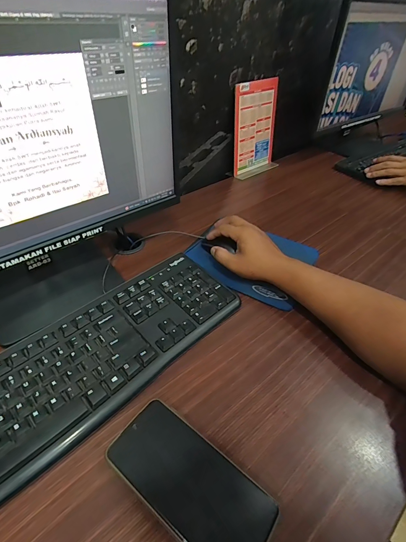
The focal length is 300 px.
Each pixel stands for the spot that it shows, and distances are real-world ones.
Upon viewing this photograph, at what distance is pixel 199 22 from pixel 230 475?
0.69 meters

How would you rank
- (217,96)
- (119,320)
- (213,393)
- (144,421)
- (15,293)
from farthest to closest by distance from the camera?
(217,96) > (15,293) > (119,320) > (213,393) > (144,421)

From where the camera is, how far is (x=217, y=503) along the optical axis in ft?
0.91

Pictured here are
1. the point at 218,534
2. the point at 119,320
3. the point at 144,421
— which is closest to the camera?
the point at 218,534

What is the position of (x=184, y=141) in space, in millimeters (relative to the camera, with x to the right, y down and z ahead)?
(-42, -290, 661)

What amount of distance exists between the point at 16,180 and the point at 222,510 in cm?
41.3

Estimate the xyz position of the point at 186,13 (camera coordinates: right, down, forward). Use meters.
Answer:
(-0.030, -0.447, 0.510)

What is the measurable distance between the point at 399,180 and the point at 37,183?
0.81 meters

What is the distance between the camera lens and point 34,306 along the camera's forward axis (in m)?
0.44

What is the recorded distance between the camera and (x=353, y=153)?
3.173ft

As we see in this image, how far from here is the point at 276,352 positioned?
408 millimetres

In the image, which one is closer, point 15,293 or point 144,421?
point 144,421

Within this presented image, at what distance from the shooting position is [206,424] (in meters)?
0.34

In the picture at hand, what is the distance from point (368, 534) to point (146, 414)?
0.23m

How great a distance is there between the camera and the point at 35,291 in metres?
0.46

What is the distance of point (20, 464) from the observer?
29.1 cm

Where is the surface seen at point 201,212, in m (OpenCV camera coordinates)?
(-0.003, -0.131, 0.665)

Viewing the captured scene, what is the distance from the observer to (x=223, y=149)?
75.6cm

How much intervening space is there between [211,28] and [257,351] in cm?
58.7

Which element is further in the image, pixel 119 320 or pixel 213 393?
pixel 119 320

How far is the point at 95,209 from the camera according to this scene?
0.45 meters

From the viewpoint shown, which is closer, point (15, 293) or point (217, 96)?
point (15, 293)

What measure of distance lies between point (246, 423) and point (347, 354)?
0.562ft
